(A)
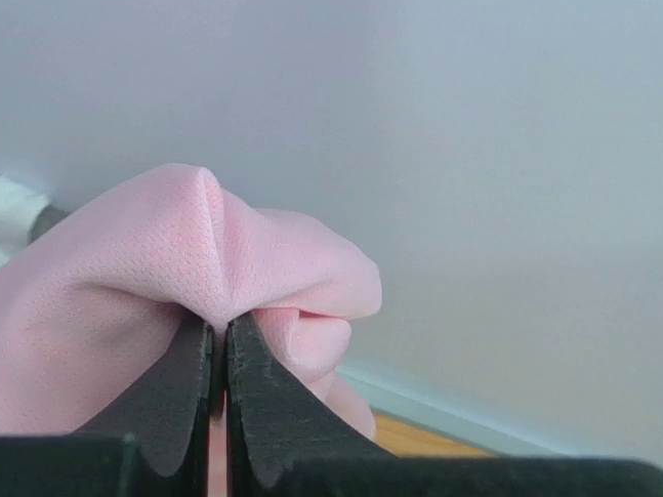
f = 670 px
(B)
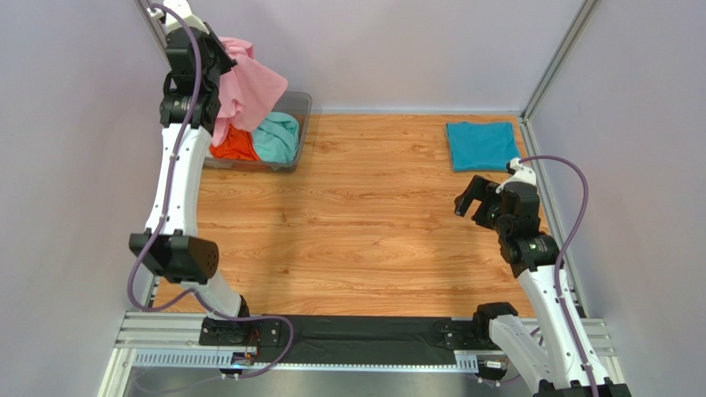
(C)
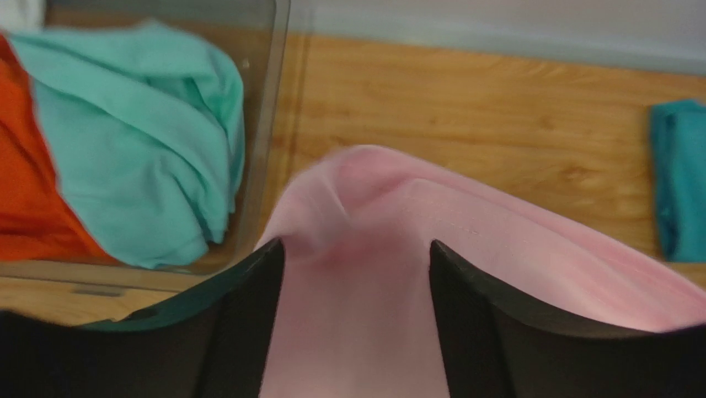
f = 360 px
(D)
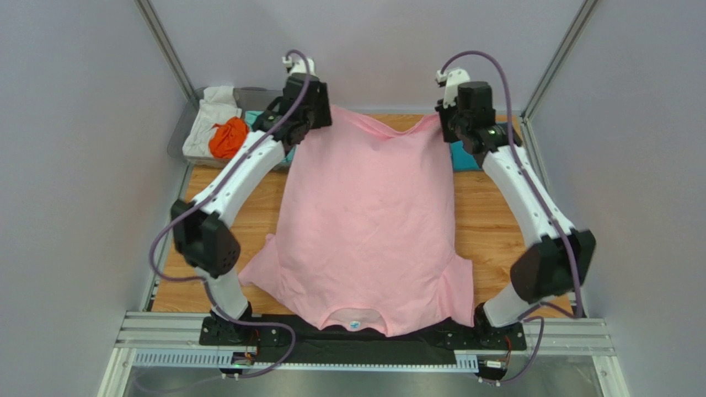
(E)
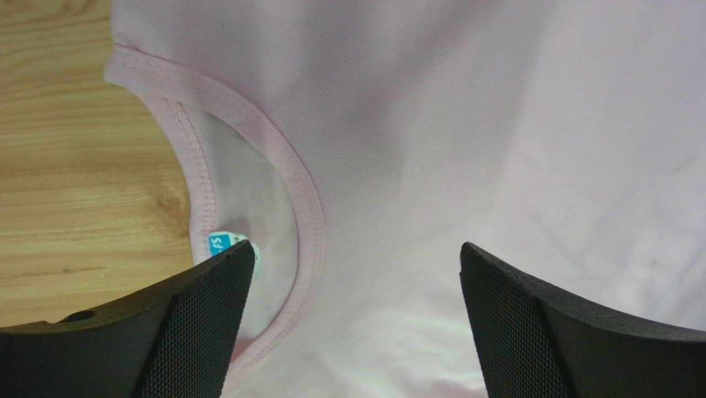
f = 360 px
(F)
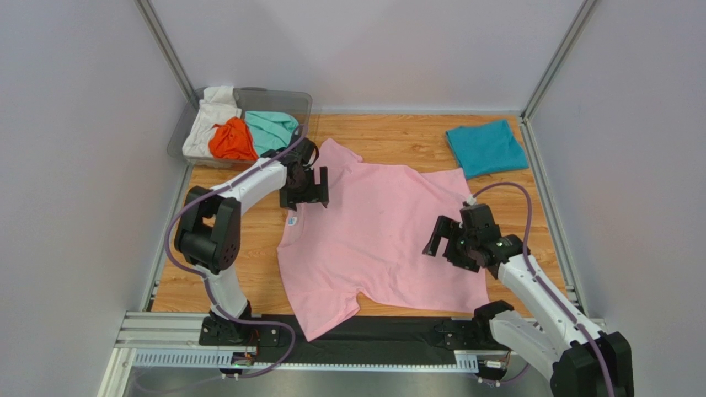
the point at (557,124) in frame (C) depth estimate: 49.8 centimeters
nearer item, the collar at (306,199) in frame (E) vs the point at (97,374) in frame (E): the point at (97,374) in frame (E)
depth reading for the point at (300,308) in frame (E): 22.8 centimeters
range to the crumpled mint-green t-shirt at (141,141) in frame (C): 33.7 centimeters
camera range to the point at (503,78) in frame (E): 16.5 centimeters
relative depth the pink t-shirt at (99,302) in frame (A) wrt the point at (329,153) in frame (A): -35.8 centimeters
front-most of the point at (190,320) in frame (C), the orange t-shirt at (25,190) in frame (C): the point at (190,320) in frame (C)
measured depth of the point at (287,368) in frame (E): 26.1 centimeters
